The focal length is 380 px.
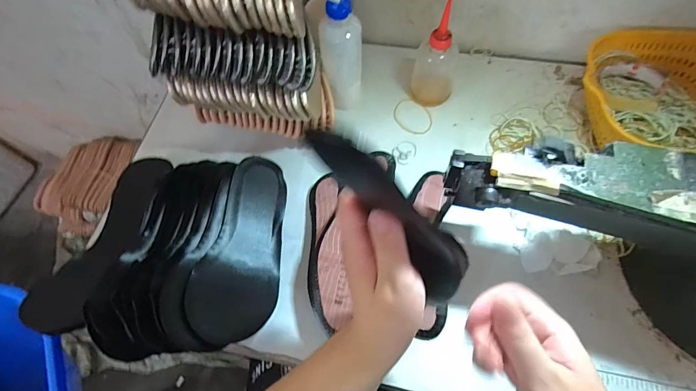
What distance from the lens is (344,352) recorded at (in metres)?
0.301

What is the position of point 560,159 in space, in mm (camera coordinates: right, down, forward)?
(185, -31, 329)

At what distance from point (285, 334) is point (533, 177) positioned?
331 mm

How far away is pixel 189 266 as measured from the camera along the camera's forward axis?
0.442 meters

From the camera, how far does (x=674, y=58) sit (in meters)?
0.533

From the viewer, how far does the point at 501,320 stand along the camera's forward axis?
0.822 feet

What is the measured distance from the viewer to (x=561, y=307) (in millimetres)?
454

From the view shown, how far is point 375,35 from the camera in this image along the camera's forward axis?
0.628 meters

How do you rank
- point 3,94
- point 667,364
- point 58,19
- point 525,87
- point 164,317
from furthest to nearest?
1. point 3,94
2. point 58,19
3. point 525,87
4. point 667,364
5. point 164,317

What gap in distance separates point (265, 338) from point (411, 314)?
257 millimetres

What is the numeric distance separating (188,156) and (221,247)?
17.7 centimetres

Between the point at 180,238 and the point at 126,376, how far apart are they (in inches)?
39.28

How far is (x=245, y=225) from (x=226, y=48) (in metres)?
0.218

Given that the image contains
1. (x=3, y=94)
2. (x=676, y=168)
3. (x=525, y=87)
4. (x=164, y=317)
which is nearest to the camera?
(x=676, y=168)

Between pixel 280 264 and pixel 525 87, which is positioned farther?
pixel 525 87

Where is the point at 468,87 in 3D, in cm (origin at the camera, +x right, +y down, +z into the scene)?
(19.0, -17.1, 59.7)

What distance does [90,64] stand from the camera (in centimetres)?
86.3

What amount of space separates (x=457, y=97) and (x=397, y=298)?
0.421m

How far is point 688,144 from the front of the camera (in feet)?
1.518

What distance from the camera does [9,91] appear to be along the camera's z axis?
101.7cm

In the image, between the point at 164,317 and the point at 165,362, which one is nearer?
the point at 164,317

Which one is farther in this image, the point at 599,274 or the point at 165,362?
the point at 165,362

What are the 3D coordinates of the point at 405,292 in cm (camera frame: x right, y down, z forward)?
(4.0, 6.7, 26.2)
